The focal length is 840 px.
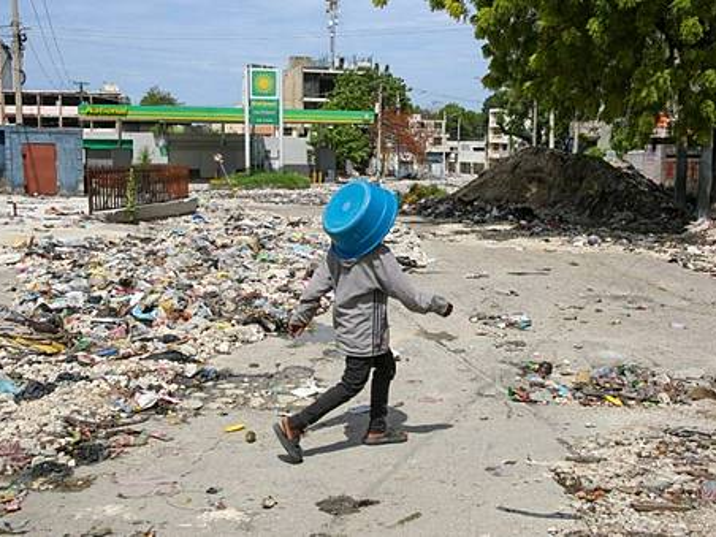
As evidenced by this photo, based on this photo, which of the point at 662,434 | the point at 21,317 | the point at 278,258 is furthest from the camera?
the point at 278,258

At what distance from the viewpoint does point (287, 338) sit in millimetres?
8576

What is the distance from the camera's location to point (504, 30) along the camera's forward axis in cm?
2010

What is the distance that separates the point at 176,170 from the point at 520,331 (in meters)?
17.9

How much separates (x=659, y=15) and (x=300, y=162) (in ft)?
161

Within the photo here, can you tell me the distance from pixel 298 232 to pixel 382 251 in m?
14.0

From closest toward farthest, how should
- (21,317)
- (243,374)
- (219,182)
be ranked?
(243,374), (21,317), (219,182)

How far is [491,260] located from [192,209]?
1303 cm

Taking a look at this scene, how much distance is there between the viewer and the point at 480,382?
274 inches

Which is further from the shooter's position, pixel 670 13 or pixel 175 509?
pixel 670 13

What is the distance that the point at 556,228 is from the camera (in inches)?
865

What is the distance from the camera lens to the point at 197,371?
704 cm

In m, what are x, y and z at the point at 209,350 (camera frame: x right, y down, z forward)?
(-1.38, 0.77, 7.88)

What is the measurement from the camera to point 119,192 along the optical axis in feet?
72.6

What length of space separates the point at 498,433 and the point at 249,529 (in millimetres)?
2062

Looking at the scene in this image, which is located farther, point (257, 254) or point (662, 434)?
point (257, 254)

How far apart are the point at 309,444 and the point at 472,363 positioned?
8.53ft

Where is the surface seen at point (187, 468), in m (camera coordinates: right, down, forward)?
(-1.01, 1.19, 5.03)

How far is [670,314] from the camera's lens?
34.2 ft

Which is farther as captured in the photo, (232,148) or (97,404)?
(232,148)

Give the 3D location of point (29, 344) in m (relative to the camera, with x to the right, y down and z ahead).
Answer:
(-2.97, 0.69, 7.66)

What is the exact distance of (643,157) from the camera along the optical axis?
36.1 m

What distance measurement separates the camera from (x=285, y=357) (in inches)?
308
